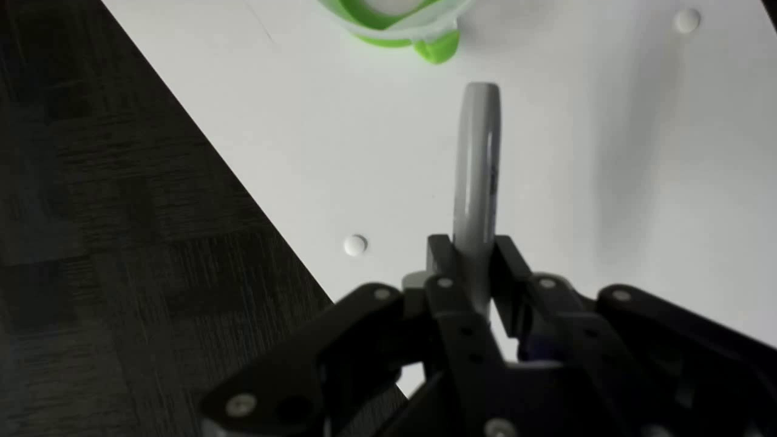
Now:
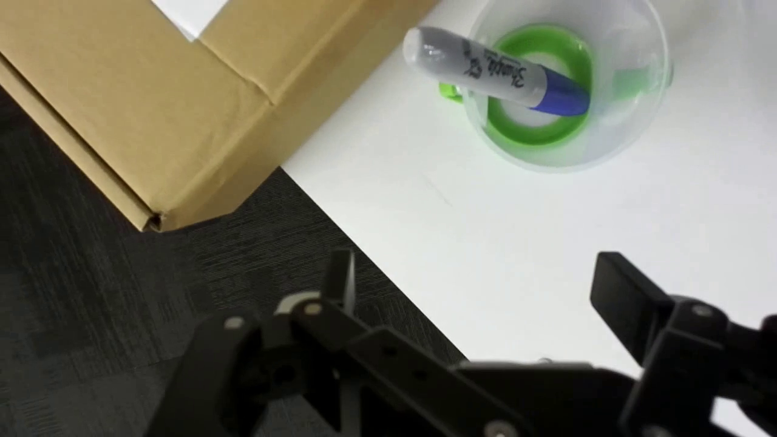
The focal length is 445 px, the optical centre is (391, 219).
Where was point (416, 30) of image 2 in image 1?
out of view
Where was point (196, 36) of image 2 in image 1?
out of view
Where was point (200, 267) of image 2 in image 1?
[60, 165]
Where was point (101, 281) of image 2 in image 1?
out of view
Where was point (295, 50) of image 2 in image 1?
out of view
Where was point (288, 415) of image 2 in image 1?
[147, 339]
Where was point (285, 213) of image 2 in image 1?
[168, 120]
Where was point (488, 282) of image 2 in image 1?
[307, 141]
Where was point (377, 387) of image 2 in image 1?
on the gripper
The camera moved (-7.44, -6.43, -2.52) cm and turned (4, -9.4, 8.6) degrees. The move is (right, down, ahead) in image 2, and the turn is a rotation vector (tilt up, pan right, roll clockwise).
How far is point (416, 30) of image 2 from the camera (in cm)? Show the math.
In image 1: out of view, so can't triangulate
Depth by eye: about 17.1 cm
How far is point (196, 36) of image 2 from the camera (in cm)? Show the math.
In image 1: out of view, so can't triangulate
Depth by eye: about 20.3 cm
